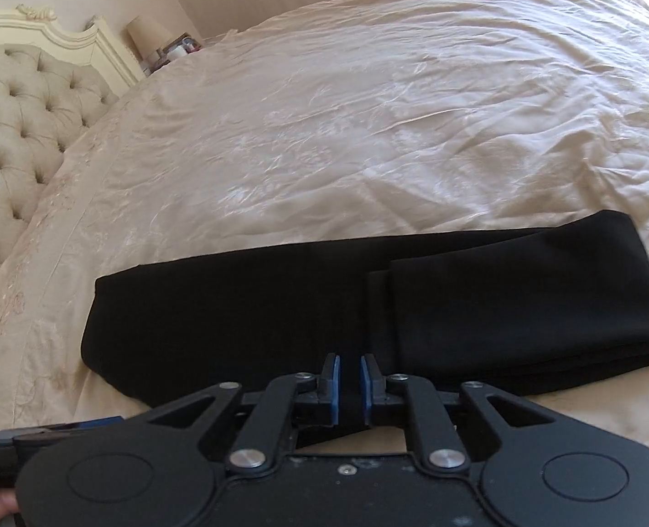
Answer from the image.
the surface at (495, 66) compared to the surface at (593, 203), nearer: the surface at (593, 203)
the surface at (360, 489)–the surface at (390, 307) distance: 189 millimeters
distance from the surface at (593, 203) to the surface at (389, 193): 185 millimeters
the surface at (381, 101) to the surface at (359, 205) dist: 184 millimeters
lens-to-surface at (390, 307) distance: 231 millimeters
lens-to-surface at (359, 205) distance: 303 millimeters
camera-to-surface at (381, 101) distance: 395 millimeters
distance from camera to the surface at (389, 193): 296 millimeters
